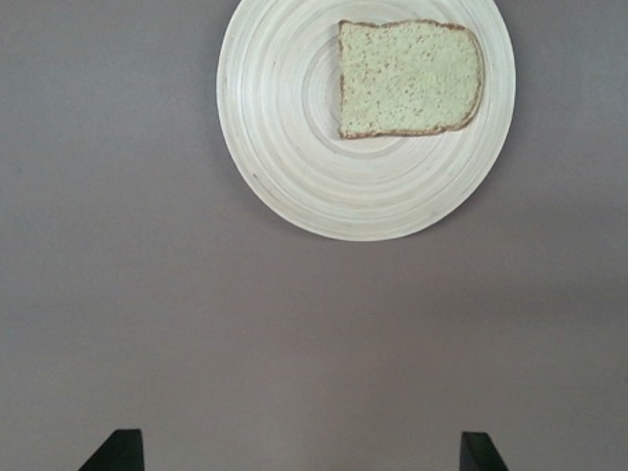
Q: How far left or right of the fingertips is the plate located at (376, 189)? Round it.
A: 2 in to the right
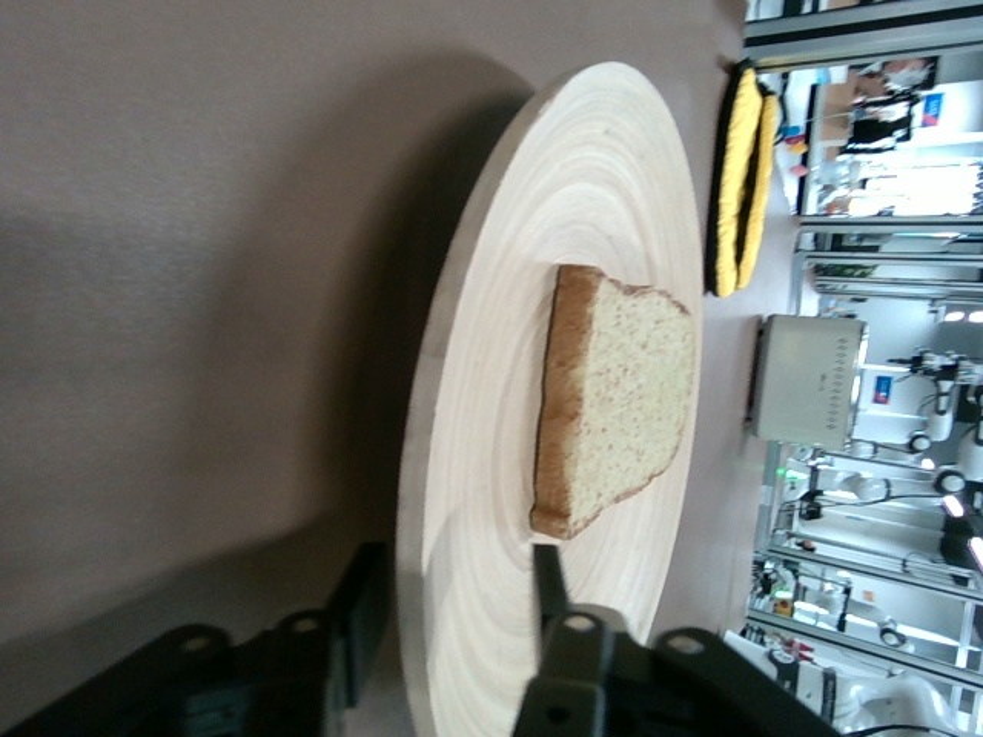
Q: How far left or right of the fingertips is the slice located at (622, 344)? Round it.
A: 3 in to the right
